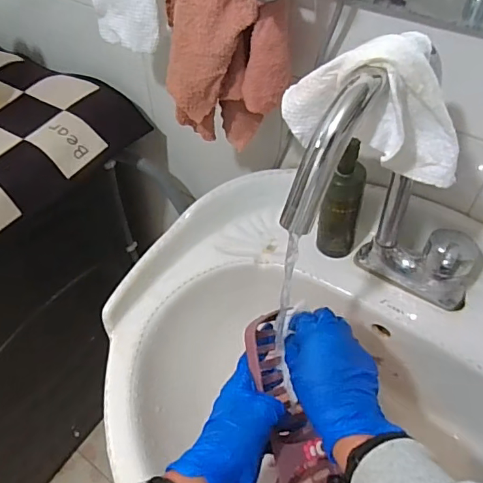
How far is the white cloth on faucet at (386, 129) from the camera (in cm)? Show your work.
Edges: (281, 114), (449, 114)
Actual size: about 12.1 cm
Size in pixels = 449 - 281 = 168 px
Focal length: about 470 px
Depth = focal length * actual size / size in pixels = 470 * 12.1 / 168 = 33.9 cm
